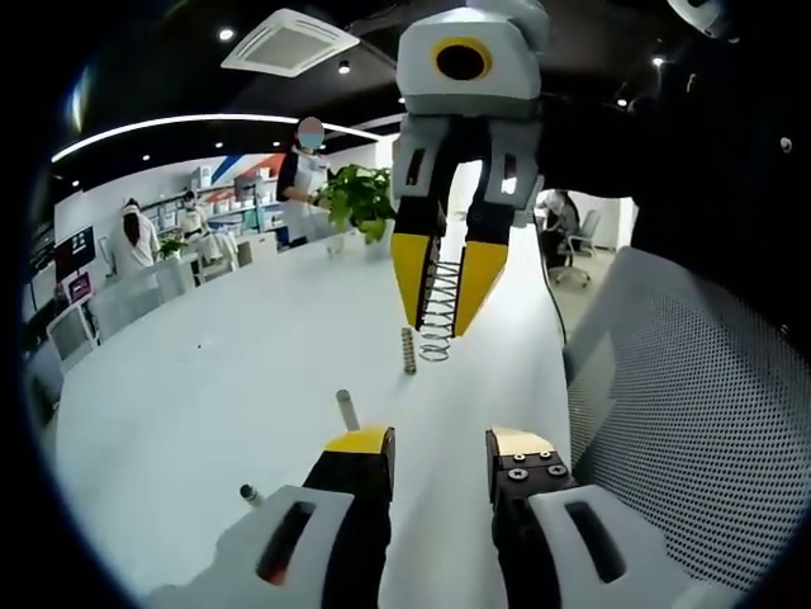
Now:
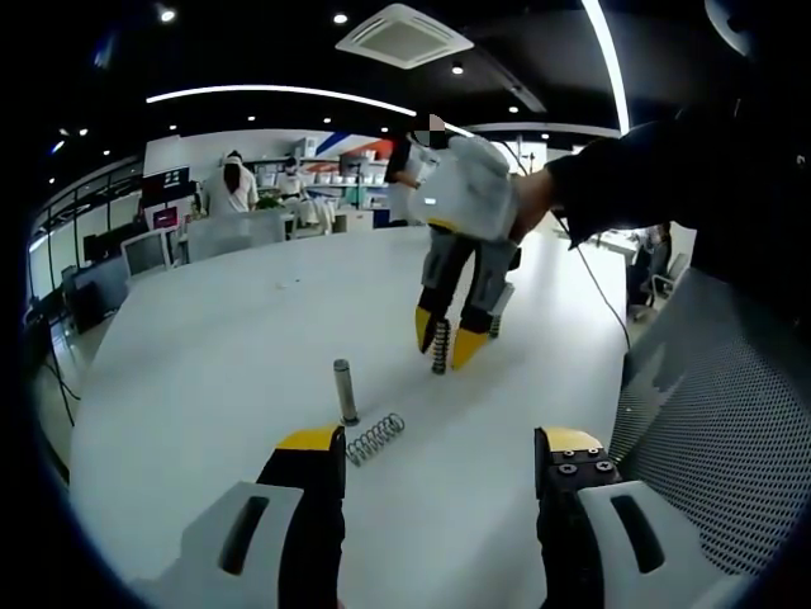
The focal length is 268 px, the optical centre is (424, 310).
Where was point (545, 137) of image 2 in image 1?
hidden
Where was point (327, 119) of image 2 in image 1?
[219, 144]
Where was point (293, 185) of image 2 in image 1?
[194, 221]
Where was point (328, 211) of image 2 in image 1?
[230, 241]
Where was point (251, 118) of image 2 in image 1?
[146, 157]
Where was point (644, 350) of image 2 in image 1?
[585, 341]
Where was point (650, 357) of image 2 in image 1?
[594, 349]
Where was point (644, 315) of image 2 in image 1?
[565, 276]
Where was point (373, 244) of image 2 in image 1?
[273, 273]
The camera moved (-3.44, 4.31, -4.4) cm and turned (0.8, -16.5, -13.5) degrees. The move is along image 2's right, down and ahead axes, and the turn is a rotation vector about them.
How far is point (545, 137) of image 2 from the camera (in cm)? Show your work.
Match in image 1: hidden, so can't triangulate
Depth by eye: about 376.6 cm
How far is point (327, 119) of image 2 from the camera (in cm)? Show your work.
Match in image 1: (219, 144)
Lens distortion: too large to triangulate
Depth by eye: about 358.1 cm
